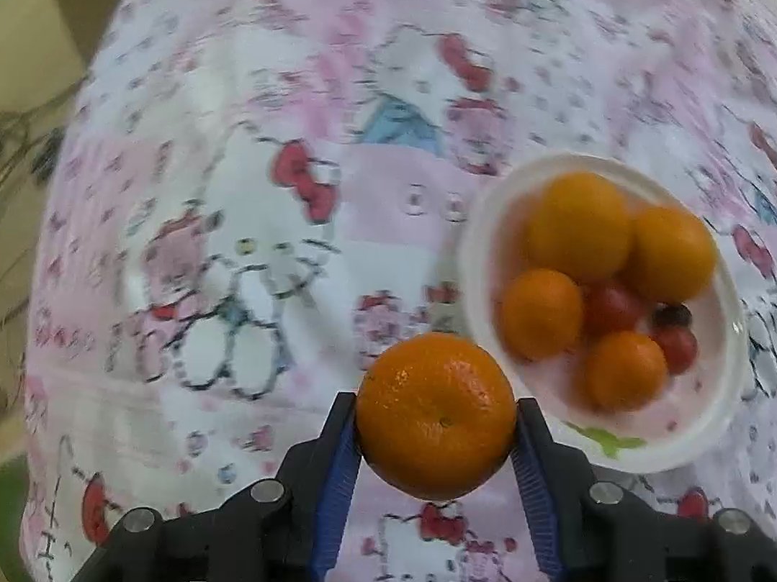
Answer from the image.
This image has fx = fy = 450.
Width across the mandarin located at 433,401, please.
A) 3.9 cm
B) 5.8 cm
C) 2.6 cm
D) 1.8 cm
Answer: A
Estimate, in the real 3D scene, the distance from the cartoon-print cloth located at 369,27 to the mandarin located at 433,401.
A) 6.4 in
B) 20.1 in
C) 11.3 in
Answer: C
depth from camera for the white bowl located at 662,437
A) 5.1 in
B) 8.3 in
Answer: B
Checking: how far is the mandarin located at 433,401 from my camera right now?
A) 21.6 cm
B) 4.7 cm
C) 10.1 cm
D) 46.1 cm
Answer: C
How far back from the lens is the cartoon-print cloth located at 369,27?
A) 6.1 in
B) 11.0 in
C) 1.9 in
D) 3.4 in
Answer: B
